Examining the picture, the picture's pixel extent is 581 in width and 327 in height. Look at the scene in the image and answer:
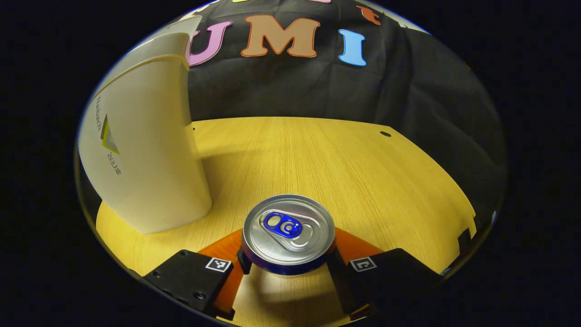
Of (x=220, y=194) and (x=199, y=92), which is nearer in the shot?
(x=220, y=194)

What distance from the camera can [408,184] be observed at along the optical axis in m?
0.251

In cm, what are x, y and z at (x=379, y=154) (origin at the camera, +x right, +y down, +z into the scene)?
(26.0, -3.6, 36.2)

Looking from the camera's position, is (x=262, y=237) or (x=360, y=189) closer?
(x=262, y=237)

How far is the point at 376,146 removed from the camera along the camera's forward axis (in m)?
0.402

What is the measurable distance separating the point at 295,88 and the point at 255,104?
19.8 centimetres

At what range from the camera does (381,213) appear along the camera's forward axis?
0.628ft

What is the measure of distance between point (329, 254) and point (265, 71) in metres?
0.670

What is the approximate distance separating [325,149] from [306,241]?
313 millimetres

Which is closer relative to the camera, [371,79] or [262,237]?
[262,237]

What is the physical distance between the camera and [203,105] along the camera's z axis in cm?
53.5

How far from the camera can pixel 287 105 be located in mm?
608

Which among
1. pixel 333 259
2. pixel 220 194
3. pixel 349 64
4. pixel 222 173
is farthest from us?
pixel 349 64

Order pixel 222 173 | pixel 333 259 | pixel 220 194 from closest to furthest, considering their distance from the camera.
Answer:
pixel 333 259 → pixel 220 194 → pixel 222 173

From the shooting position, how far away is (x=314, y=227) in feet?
0.297

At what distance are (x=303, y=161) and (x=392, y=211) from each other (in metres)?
0.220

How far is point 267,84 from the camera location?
0.524 metres

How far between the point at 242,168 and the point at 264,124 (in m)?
0.293

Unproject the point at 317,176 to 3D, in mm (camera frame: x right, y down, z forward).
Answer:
(54, 26, 274)

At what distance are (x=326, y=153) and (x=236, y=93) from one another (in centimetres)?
50.1

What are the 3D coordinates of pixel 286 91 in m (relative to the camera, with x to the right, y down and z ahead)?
(-0.017, -0.370, 0.560)

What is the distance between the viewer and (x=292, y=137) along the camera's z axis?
16.52 inches

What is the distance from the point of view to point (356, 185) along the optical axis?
25.3cm
